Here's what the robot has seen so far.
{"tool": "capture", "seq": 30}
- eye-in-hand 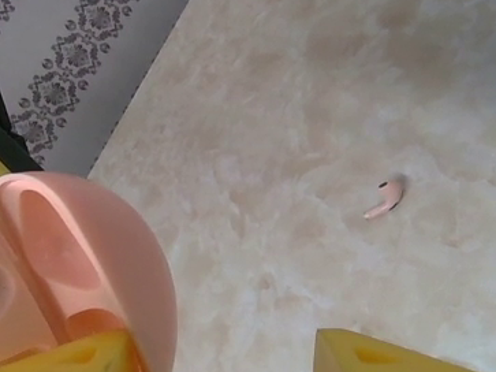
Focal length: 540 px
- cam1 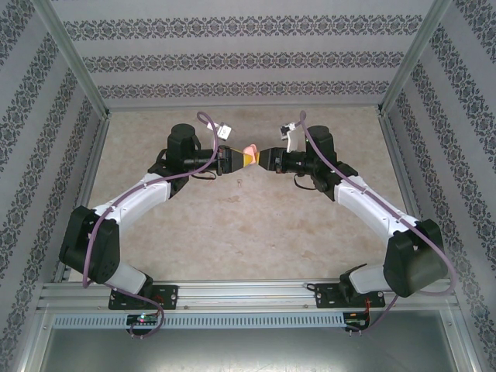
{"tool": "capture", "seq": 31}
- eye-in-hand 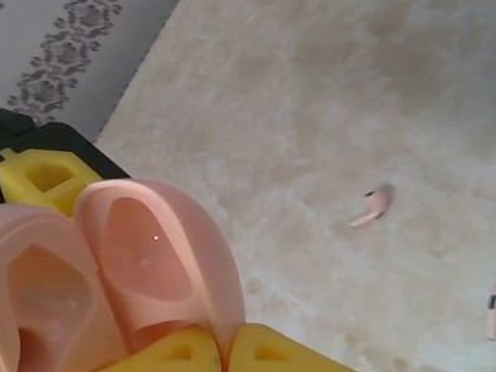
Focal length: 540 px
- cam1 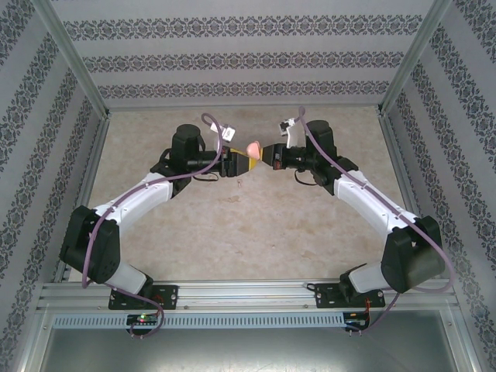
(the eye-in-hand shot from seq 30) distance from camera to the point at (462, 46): 38 cm
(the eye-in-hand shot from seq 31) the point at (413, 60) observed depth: 40 cm
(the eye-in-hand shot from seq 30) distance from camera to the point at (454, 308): 31 cm
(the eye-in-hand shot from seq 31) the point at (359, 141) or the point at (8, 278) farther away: The point at (359, 141)
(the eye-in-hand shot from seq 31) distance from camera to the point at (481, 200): 33 cm
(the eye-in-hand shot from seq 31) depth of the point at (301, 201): 42 cm
